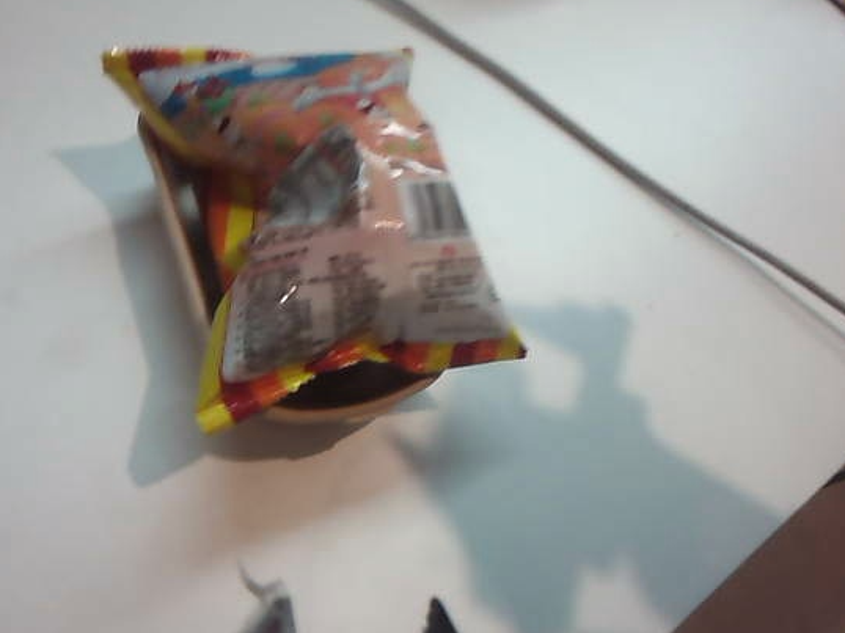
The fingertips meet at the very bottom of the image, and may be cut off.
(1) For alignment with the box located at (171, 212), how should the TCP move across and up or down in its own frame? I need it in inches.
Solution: 4.1 inches left, then 0.9 inches down
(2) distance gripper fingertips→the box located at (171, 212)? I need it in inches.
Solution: around 10.0 inches
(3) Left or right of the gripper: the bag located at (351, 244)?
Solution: left
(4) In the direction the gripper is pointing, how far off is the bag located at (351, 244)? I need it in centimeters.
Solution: around 18.0 centimeters
